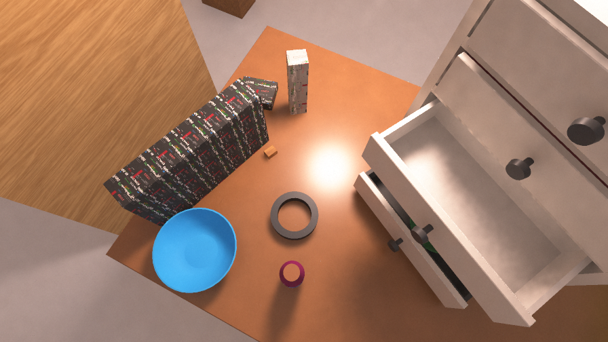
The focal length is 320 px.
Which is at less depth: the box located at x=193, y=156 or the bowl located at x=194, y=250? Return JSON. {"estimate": "box"}
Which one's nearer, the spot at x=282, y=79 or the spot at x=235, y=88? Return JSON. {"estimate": "spot at x=235, y=88"}
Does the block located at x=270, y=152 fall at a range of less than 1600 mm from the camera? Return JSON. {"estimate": true}
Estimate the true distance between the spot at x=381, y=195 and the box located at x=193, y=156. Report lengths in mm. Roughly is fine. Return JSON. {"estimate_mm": 377}
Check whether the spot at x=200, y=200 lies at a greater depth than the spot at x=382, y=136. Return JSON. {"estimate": true}
